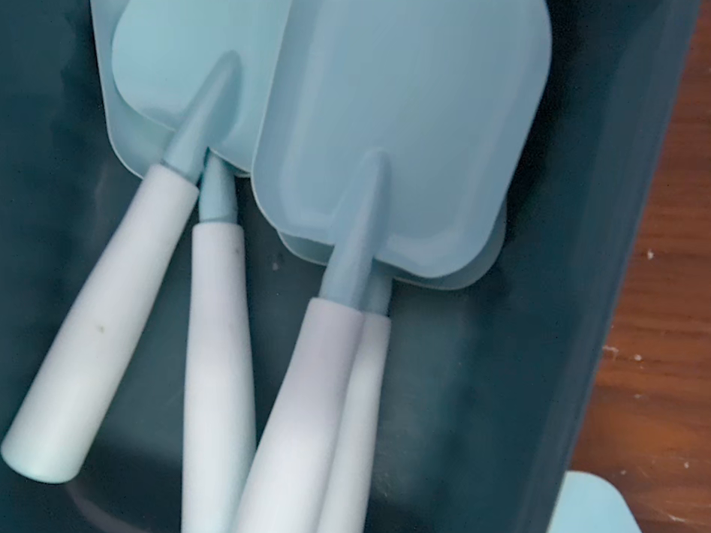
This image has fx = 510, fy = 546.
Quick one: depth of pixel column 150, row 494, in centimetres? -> About 17.5 centimetres
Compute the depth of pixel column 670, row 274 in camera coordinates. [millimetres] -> About 193 millimetres
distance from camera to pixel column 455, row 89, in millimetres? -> About 156 millimetres
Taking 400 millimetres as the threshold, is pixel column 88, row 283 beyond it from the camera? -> No
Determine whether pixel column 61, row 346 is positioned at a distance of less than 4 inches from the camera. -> No
